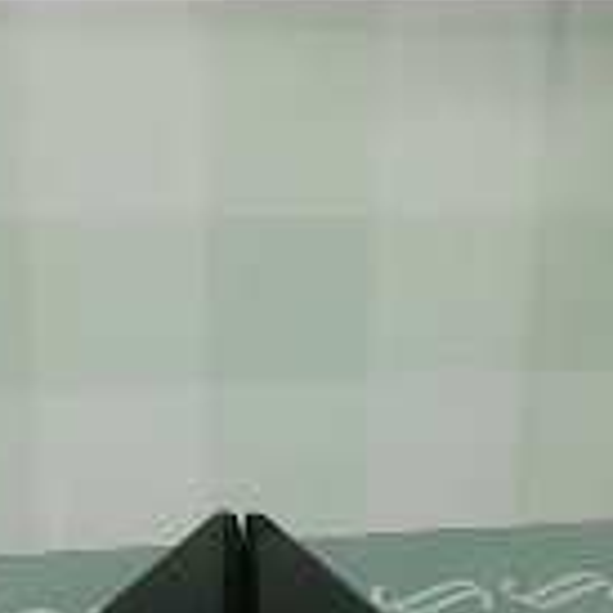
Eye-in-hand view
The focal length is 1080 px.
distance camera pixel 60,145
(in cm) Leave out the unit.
23.5
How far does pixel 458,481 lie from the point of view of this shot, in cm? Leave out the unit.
26.8
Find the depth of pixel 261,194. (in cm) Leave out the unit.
24.6
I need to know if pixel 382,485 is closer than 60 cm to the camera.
Yep
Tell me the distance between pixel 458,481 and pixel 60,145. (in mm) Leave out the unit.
125
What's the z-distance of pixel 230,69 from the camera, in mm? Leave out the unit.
240
